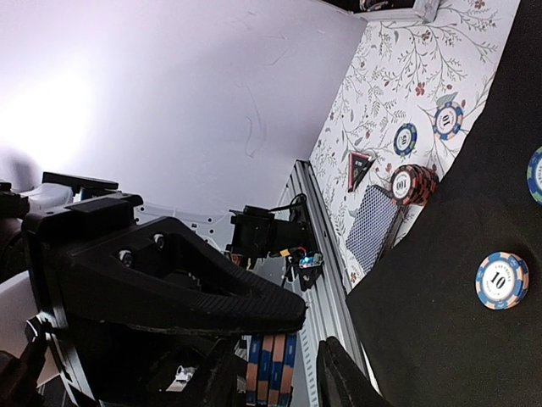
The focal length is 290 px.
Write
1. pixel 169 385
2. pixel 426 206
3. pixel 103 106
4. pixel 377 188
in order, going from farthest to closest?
pixel 103 106
pixel 377 188
pixel 426 206
pixel 169 385

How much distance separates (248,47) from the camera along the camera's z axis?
1.698ft

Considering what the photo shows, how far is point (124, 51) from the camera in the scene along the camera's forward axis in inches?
19.07

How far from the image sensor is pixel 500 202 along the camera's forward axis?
0.174 meters

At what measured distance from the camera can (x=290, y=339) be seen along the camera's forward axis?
0.284ft

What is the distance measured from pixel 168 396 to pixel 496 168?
260 mm

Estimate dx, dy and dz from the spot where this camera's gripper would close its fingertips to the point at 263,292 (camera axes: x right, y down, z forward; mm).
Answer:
(-4, -21, 3)

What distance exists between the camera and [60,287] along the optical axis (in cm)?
7.5

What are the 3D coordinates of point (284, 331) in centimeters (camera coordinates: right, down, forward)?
(0.4, 4.1, 8.6)

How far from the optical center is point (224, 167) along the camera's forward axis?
2.273 feet

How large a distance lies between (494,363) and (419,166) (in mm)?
188

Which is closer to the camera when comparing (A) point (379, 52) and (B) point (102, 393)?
(B) point (102, 393)

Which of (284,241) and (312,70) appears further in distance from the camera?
(312,70)

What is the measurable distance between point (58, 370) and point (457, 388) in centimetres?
26.8

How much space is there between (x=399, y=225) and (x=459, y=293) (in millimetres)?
108

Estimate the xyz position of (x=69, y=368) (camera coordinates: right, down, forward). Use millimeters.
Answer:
(-87, 71, 88)

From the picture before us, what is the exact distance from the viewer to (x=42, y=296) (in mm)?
82

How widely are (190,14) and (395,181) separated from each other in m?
0.480

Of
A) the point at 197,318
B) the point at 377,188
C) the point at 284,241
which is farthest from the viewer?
the point at 284,241

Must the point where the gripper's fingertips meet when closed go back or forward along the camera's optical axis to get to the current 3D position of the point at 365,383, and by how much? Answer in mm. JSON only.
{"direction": "back", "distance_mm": 32}

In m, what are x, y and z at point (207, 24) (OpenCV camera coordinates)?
(-0.127, -0.344, 0.477)

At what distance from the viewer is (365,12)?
0.381m

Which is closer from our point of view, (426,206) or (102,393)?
(102,393)

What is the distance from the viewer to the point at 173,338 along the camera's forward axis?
13.2 cm

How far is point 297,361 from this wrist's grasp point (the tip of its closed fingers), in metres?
0.431

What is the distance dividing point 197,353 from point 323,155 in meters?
0.463

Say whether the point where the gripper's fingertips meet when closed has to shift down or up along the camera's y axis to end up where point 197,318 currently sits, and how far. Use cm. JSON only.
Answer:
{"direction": "up", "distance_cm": 1.7}
